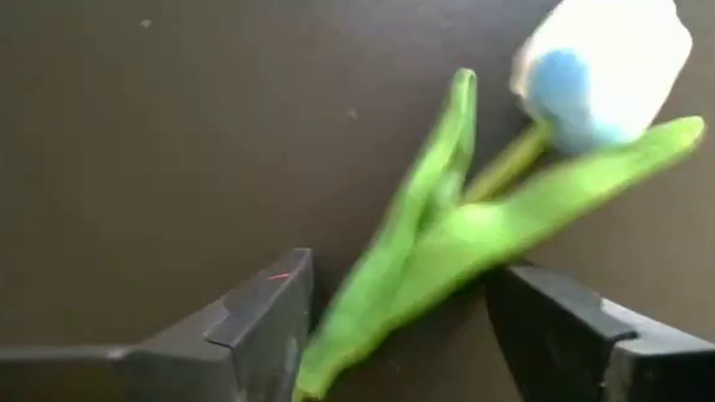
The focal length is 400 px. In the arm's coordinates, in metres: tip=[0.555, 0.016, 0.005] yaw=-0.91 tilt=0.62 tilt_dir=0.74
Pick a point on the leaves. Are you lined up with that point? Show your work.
Leaves: pixel (370, 307)
Spot straight below the gripper: (404, 264)
Error right in the image ~ -0.009 m
Error up in the image ~ -0.011 m
Image right, in the arm's axes = (cos(yaw), sin(yaw)) = (cos(-0.91), sin(-0.91)) = (0.614, -0.790)
Image up, in the arm's axes = (-sin(yaw), cos(yaw)) = (0.790, 0.614)
Move = error right * image right + error up * image up = -0.009 * (0.614, -0.790) + (-0.011) * (0.790, 0.614) = (-0.014, 0.000) m
Goal = tip + move = (0.555, 0.016) + (-0.014, 0.000) = (0.541, 0.016) m
Distance to move = sqrt((-0.014)**2 + 0.000**2) = 0.014 m
Lined up (within 0.02 m)? 0.014 < 0.02, so yes
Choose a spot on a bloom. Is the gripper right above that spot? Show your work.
Bloom: pixel (602, 61)
Spot straight below the gripper: (404, 264)
Error right in the image ~ 0.044 m
Error up in the image ~ 0.042 m
Image right, in the arm's axes = (cos(yaw), sin(yaw)) = (cos(-0.91), sin(-0.91)) = (0.614, -0.790)
Image up, in the arm's axes = (-sin(yaw), cos(yaw)) = (0.790, 0.614)
Move = error right * image right + error up * image up = 0.044 * (0.614, -0.790) + 0.042 * (0.790, 0.614) = (0.060, -0.009) m
Goal = tip + move = (0.555, 0.016) + (0.060, -0.009) = (0.615, 0.007) m
Distance to move = sqrt(0.060**2 + (-0.009)**2) = 0.061 m
Lined up (within 0.02 m)? 0.061 >= 0.02, so no
